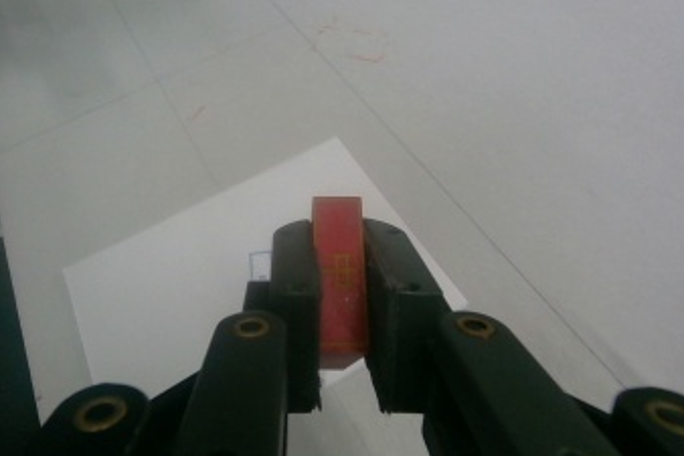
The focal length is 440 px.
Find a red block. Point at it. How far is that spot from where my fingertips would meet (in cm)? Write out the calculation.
Where the fingertips would meet: at (331, 266), depth: about 11.2 cm
Red block: at (338, 274), depth: about 9.5 cm
Forward = object depth - fingertip depth = 9.5 - 11.2 = -1.7 cm
Right of the fingertips: about 0.0 cm
Down from the fingertips: about 0.0 cm
Distance = sqrt(forward^2 + right^2 + down^2) = sqrt((-1.7)^2 + 0.0^2 + 0.0^2) = 1.7 cm
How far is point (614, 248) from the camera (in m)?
0.182
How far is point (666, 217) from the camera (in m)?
0.186
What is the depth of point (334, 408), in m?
0.163
